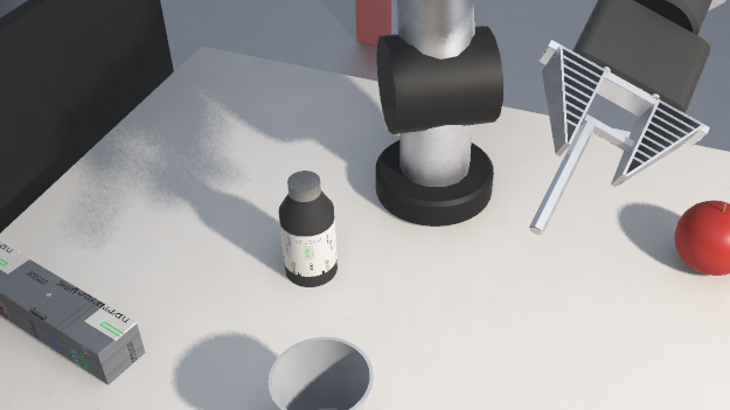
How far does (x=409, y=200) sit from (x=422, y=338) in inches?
6.37

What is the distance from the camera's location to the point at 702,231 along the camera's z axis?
0.80 metres

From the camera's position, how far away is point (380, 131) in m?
1.03

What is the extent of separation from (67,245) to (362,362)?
38.2cm

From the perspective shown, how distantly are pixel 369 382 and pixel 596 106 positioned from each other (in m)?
1.66

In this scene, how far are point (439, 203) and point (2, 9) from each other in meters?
2.15

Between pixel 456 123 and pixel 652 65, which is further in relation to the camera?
pixel 456 123

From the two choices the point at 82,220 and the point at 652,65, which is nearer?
the point at 652,65

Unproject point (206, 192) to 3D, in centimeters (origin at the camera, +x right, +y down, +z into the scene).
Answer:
(-17.5, -1.4, 95.3)

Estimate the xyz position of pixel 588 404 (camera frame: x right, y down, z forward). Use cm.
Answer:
(19.2, 17.2, 72.3)

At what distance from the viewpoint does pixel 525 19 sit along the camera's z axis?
2.51 m

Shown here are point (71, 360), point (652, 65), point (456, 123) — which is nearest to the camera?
point (652, 65)

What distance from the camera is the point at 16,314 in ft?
2.60

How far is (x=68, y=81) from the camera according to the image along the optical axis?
104.9cm

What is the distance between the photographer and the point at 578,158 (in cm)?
48.7

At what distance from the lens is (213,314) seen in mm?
814

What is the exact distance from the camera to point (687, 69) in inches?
20.07
